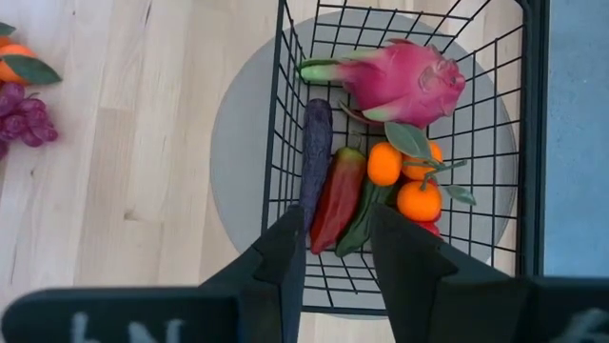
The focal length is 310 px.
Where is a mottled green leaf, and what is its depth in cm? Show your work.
Location: (406, 138)
Opposite edges: (385, 127), (429, 150)
Apparent span = sqrt((429 - 385)^2 + (150 - 127)^2) = 50 px
Physical span: about 4.9 cm
Distance from the camera = focal length * physical span / apparent span = 310 * 4.9 / 50 = 30.4 cm
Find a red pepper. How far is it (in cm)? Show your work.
Location: (339, 199)
Opposite edges: (321, 251), (355, 150)
Apparent span = sqrt((355 - 321)^2 + (251 - 150)^2) = 107 px
Physical span: about 11.7 cm
Distance from the camera = focal length * physical span / apparent span = 310 * 11.7 / 107 = 33.9 cm
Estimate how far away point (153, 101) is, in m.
0.376
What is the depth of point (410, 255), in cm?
7.1
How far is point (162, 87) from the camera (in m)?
0.377
